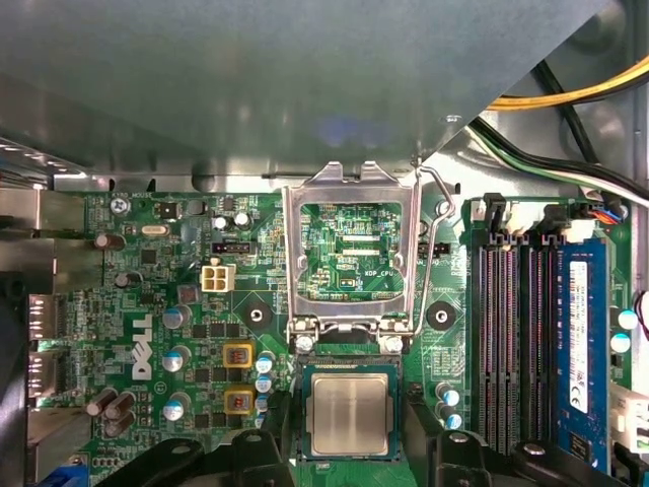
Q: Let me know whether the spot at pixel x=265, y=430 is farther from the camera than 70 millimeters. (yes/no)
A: Yes.
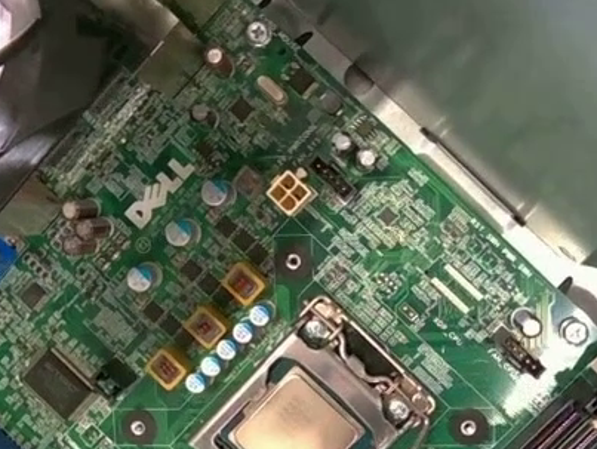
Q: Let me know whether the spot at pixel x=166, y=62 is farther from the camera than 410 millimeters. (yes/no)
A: No.
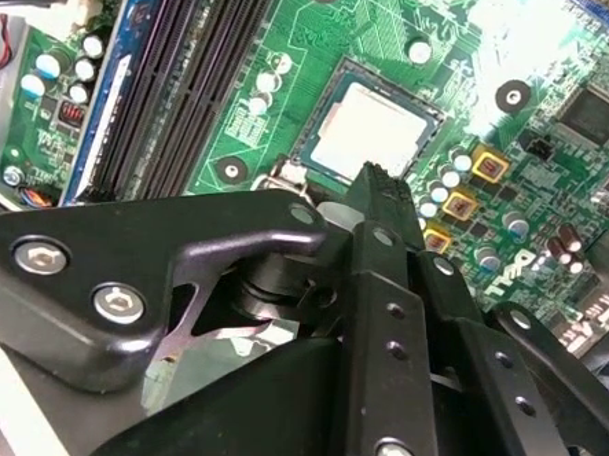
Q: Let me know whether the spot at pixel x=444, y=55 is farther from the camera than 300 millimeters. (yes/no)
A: No.
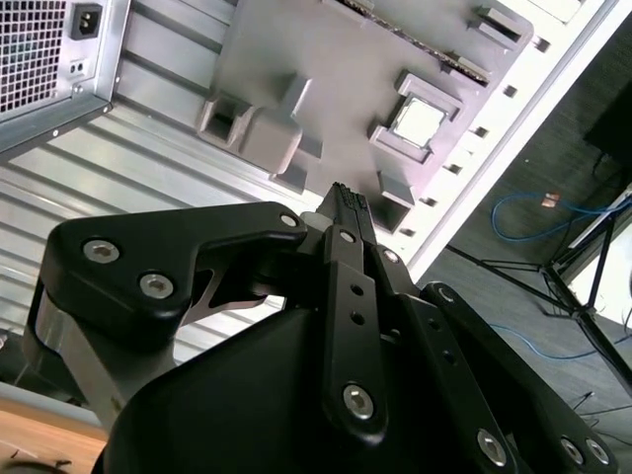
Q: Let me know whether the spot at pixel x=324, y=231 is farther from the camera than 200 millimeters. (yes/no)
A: No.
